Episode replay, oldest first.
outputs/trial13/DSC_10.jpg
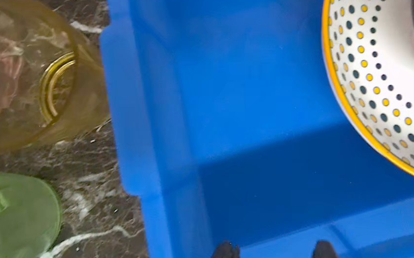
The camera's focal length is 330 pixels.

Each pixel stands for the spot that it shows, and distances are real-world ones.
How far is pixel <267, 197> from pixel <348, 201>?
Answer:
65 millimeters
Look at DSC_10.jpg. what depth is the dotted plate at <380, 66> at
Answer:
225 millimeters
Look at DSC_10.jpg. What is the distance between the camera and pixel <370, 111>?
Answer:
219 millimeters
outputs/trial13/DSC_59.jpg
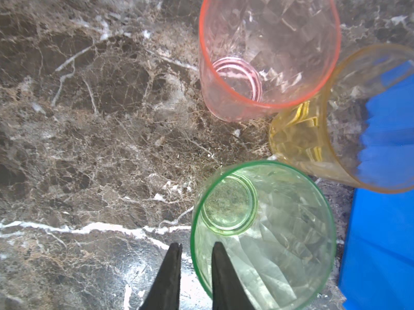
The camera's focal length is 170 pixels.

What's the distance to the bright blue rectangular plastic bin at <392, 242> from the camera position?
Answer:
158 millimeters
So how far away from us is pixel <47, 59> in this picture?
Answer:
169 millimeters
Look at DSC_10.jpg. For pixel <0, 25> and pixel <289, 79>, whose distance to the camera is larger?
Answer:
pixel <289, 79>
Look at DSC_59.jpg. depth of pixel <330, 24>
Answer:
110 millimeters
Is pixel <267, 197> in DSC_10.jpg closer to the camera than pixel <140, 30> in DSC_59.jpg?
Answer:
no
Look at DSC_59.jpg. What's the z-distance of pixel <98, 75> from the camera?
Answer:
175 millimeters
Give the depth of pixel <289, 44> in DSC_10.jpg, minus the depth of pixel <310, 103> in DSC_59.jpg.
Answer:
150 millimeters
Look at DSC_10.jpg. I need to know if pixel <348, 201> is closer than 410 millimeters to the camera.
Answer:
yes
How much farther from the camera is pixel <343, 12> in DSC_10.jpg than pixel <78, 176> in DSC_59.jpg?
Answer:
51 millimeters
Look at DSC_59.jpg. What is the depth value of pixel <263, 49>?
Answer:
198 millimeters
